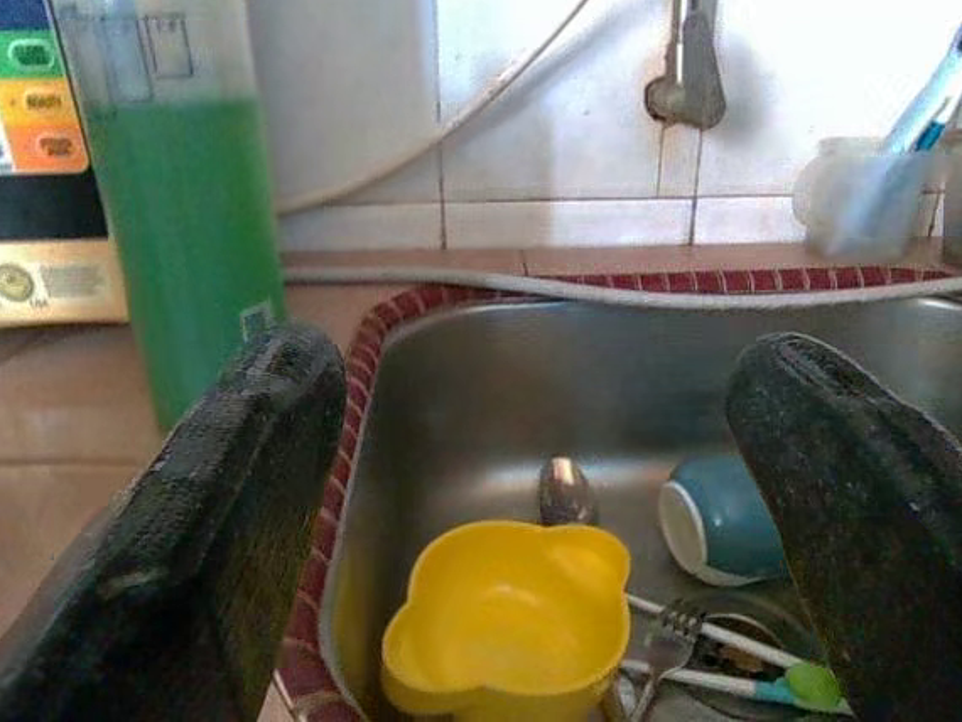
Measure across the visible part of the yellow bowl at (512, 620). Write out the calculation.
Physical size: about 11.0 cm
Edge pixels: (390, 620), (630, 620)
Size in pixels = 630 - 390 = 240 px
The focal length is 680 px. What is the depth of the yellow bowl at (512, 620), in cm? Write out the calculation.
Distance from the camera = focal length * physical size / size in pixels = 680 * 11.0 / 240 = 31.2 cm
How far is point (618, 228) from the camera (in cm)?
51.1
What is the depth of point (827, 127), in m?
0.493
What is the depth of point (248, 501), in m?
0.067
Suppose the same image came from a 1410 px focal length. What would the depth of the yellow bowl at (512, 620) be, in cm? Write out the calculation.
Distance from the camera = focal length * physical size / size in pixels = 1410 * 11.0 / 240 = 64.6 cm
